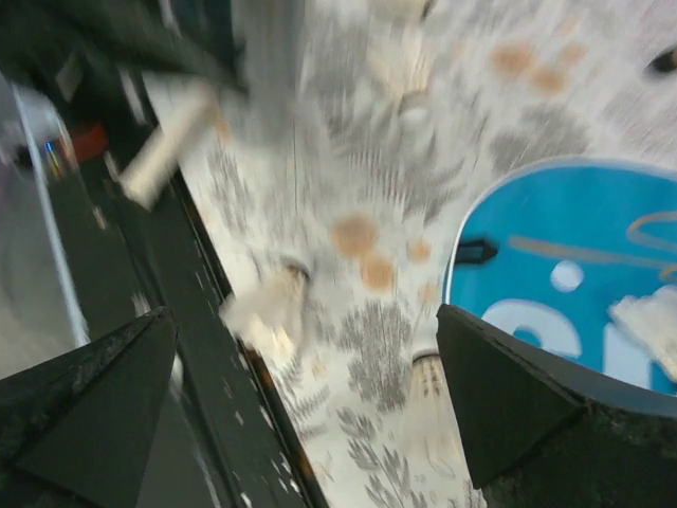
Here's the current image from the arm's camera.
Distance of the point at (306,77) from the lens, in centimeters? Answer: Around 46.9 cm
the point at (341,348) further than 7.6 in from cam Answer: Yes
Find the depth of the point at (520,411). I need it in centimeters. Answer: Around 9.3 cm
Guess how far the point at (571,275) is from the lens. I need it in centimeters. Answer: Around 35.3 cm
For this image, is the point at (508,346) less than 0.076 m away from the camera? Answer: No
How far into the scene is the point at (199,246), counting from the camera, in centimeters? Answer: Around 40.8 cm
